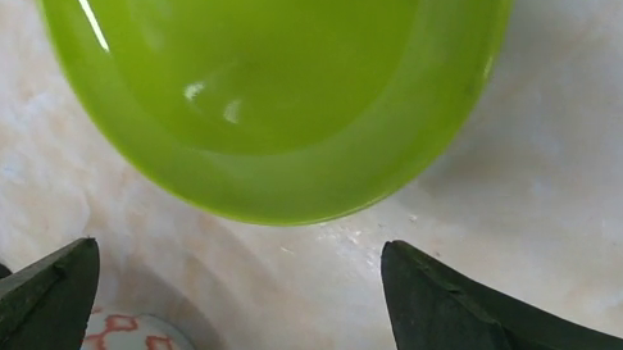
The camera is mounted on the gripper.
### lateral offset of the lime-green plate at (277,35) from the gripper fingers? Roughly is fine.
Right: 11 millimeters.

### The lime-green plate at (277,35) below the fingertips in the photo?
No.

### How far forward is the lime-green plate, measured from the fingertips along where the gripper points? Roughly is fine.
51 millimeters.

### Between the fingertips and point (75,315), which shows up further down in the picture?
Point (75,315).

